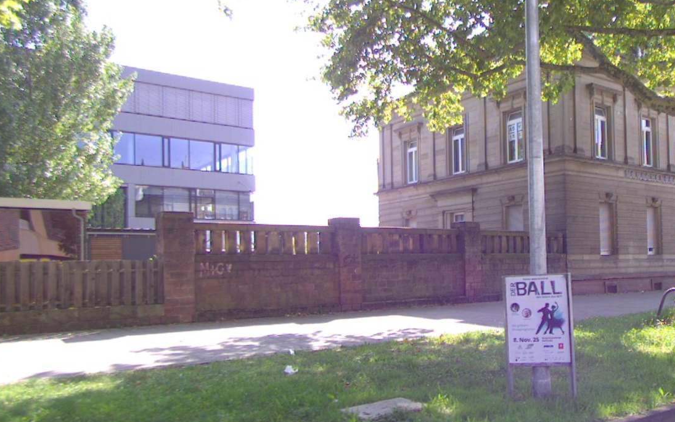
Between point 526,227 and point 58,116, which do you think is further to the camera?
point 58,116

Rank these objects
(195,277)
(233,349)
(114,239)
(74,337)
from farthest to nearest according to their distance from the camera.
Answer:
1. (114,239)
2. (195,277)
3. (74,337)
4. (233,349)

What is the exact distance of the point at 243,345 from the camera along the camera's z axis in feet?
34.3

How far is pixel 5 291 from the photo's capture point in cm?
1333

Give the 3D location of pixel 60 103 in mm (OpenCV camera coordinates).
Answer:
(-10109, -3799, 24844)

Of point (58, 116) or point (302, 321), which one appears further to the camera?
point (58, 116)

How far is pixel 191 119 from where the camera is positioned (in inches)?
2012

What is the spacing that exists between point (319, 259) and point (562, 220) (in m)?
10.7

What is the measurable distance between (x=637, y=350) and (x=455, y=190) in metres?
19.6

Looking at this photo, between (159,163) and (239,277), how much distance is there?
35.9 metres

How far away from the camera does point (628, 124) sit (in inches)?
983

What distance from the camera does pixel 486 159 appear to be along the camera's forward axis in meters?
26.5

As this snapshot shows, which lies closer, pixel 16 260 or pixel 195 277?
pixel 16 260

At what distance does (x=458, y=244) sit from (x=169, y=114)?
1406 inches

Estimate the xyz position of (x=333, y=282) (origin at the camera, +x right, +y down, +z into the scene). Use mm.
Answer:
(-77, 1920, 17150)

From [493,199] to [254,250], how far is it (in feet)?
42.8

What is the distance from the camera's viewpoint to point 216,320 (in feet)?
49.2

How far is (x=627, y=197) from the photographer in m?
24.4

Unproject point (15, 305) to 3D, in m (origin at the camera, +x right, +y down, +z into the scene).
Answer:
(-6.43, 1.88, 13.43)

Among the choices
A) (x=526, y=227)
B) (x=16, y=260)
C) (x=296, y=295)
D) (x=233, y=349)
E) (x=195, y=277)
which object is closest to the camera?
(x=233, y=349)

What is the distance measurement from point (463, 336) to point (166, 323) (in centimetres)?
708

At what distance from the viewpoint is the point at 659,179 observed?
2580 cm

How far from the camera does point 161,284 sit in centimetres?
1483
